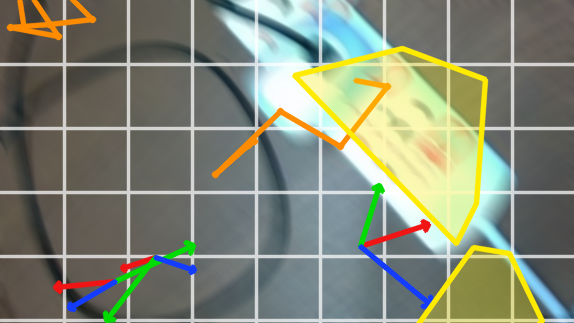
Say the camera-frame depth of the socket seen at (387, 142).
32.4 centimetres
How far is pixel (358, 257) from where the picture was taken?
35.1 centimetres
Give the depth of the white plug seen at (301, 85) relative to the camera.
30.4 centimetres
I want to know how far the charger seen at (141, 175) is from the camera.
38.9 centimetres
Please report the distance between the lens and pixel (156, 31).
39.1 centimetres
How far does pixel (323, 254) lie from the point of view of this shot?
35.6 centimetres
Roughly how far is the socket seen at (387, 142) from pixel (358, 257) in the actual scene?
7.8 centimetres
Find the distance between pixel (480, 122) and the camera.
33.7 centimetres
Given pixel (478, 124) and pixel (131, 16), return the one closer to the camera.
Pixel (478, 124)
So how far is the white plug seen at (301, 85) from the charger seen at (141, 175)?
14.9 centimetres
